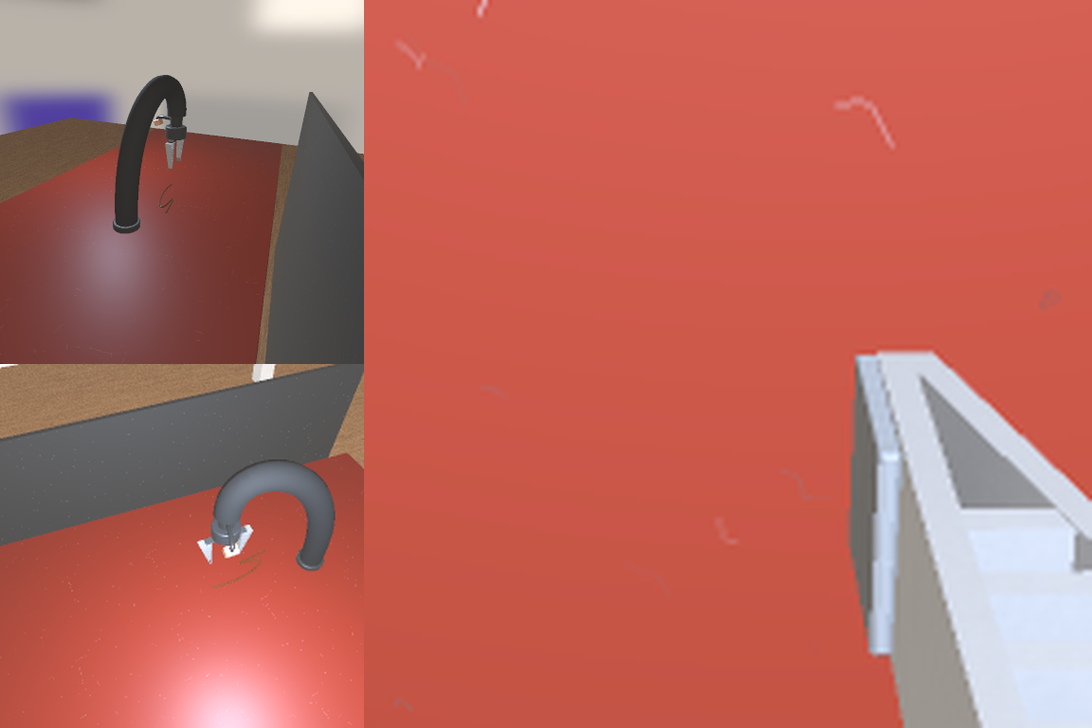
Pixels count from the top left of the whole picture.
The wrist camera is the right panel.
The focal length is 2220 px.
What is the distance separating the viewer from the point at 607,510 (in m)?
0.305

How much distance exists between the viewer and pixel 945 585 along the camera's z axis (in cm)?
13.2

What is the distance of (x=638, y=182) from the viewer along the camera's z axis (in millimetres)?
284

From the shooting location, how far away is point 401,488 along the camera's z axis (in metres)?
0.302

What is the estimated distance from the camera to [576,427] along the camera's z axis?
0.981 ft

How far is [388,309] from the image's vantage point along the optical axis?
0.290 meters

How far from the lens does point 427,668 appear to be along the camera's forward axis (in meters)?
0.315
